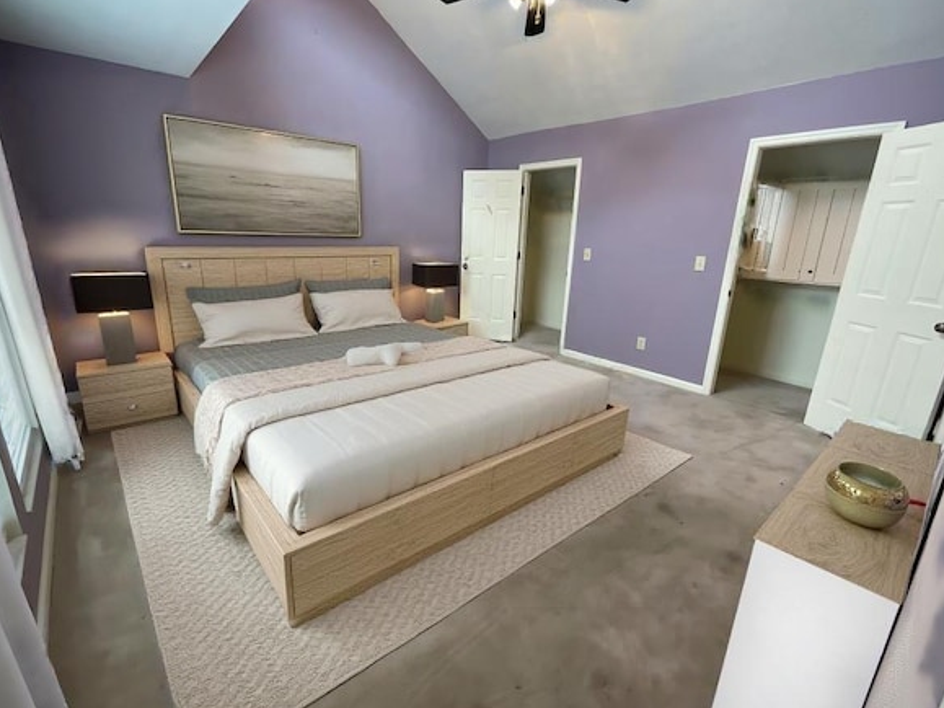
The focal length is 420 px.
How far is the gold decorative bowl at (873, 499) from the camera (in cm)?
100.0
